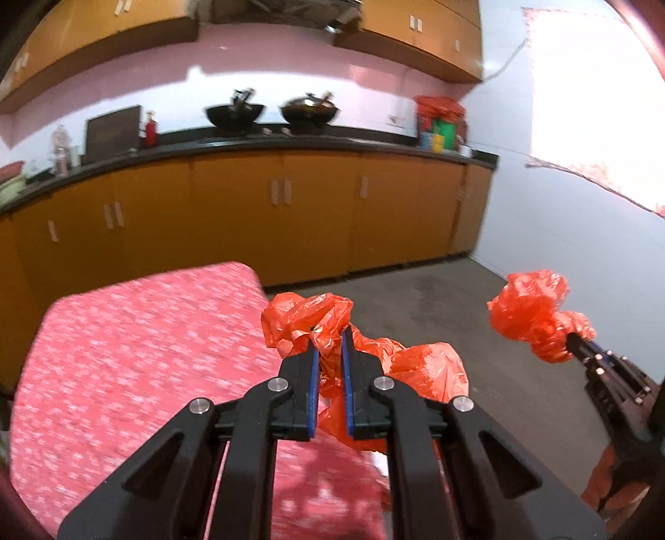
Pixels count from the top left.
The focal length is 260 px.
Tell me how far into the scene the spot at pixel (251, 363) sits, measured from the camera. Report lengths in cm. 32.8 cm
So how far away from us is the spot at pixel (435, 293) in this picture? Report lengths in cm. 142.2 cm
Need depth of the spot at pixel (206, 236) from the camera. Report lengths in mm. 1013 mm
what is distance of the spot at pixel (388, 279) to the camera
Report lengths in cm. 152.5 cm
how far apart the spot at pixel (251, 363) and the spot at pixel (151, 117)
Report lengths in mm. 1488 mm
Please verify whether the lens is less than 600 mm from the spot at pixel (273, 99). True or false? false
